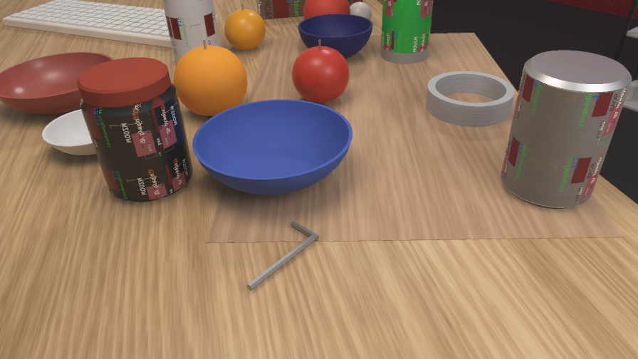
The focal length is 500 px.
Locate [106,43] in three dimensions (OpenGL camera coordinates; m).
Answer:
(-0.335, 0.215, -0.782)

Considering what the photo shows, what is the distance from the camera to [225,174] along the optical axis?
392 millimetres

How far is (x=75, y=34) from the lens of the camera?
814 millimetres

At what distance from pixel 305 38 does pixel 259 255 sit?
0.381 m

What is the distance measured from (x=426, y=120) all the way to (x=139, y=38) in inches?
18.86

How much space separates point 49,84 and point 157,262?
38.8 cm

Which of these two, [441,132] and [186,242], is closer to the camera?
[186,242]

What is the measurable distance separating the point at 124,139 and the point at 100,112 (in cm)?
2.7

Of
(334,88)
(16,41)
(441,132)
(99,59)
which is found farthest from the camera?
(16,41)

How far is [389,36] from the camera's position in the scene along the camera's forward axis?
0.660 metres

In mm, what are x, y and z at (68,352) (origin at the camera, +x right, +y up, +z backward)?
(-156, -107, -309)

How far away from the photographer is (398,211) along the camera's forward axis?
1.352 ft

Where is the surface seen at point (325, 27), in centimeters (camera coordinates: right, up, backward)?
(1.0, 22.3, -73.0)

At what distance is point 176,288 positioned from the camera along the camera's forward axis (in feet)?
1.148

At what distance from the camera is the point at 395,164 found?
0.470m

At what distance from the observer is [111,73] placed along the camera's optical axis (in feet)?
1.308

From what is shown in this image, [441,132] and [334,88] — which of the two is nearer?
[441,132]

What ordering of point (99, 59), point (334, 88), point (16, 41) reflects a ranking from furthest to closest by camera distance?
point (16, 41)
point (99, 59)
point (334, 88)

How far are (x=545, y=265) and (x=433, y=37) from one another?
19.08 inches

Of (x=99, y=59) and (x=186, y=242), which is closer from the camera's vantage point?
(x=186, y=242)

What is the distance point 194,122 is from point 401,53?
0.292 metres

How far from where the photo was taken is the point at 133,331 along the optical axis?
0.320 m

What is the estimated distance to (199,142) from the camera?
0.444m
